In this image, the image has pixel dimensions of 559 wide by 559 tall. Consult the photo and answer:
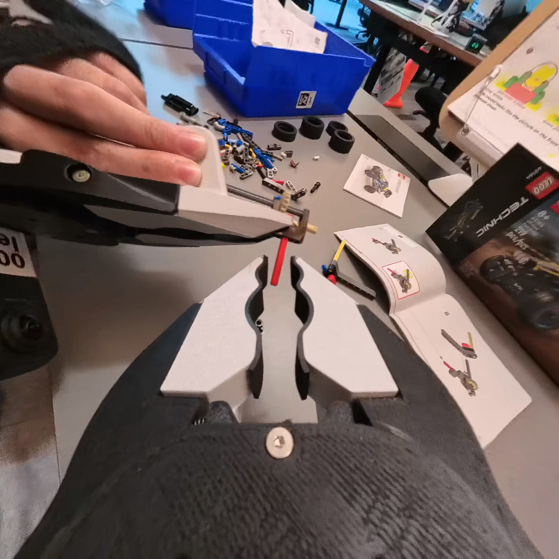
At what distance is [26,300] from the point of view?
0.13 meters

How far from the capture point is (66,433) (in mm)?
151

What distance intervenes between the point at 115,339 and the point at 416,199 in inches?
19.03

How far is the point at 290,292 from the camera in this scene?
9.90 inches

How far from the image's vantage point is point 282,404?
0.19 metres

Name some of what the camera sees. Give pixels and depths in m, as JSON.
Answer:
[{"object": "blue bin", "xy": [272, 69], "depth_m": 0.378}, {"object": "red axle", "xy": [276, 263], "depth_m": 0.148}, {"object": "open instruction booklet", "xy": [423, 302], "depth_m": 0.287}]

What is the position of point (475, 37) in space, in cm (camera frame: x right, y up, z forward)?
(104.2, 128.8, 124.6)

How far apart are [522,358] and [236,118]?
1.752 ft

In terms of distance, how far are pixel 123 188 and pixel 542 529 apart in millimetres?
377

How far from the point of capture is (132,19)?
551 millimetres

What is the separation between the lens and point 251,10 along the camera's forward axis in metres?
0.47

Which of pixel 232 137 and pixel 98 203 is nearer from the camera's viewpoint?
pixel 98 203

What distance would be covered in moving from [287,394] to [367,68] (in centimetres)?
61.2

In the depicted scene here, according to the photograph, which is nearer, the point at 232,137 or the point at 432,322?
the point at 432,322

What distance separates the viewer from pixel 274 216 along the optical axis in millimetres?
134

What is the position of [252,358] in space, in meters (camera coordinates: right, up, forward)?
(-0.008, -0.024, 0.072)

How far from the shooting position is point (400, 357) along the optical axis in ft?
0.24

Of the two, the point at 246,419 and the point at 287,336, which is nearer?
the point at 246,419
